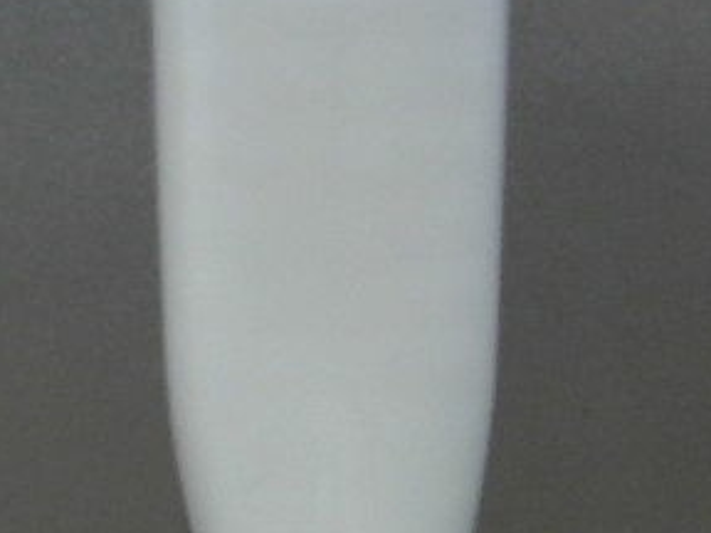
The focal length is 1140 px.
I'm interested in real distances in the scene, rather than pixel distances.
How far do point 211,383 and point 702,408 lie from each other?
4.12 inches

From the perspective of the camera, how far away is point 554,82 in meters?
0.192

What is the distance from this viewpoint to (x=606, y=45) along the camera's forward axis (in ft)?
0.632

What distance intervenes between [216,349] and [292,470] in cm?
1.6

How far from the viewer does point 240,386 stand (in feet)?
0.402

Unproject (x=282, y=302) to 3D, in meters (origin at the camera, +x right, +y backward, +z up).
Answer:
(-0.008, -0.122, -0.004)

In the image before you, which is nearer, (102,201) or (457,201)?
(457,201)

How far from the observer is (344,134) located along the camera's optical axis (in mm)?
123

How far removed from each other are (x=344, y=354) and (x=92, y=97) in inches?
3.17

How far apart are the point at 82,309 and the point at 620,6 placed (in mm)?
99

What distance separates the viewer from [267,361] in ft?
0.401

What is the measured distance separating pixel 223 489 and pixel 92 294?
6.9 centimetres

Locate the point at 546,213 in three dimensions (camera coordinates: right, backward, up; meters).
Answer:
(0.031, -0.192, 0.008)

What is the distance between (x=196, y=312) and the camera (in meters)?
0.123

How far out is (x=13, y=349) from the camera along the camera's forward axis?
18.1 cm

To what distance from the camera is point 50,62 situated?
0.181m

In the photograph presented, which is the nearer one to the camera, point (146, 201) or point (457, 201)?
point (457, 201)

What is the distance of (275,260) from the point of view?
0.400 ft

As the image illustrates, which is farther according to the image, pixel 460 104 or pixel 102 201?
pixel 102 201

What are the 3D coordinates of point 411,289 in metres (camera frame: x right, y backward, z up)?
(0.006, -0.124, -0.003)

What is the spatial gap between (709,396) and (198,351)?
0.106 metres
